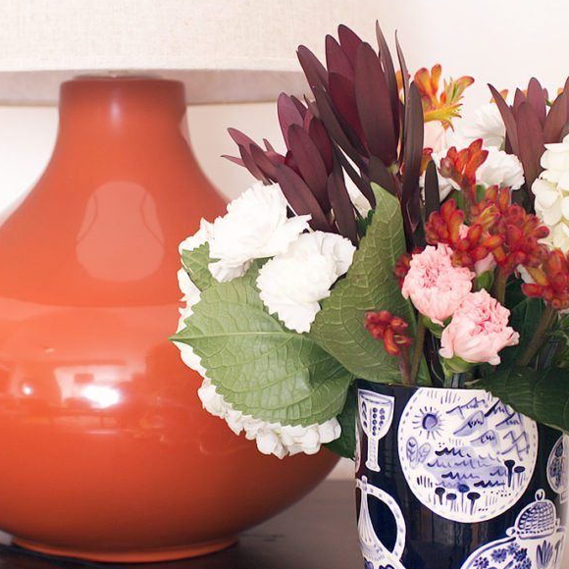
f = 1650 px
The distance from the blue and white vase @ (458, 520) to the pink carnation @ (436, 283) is 17 centimeters.
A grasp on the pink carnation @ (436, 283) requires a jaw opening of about 5 centimeters.
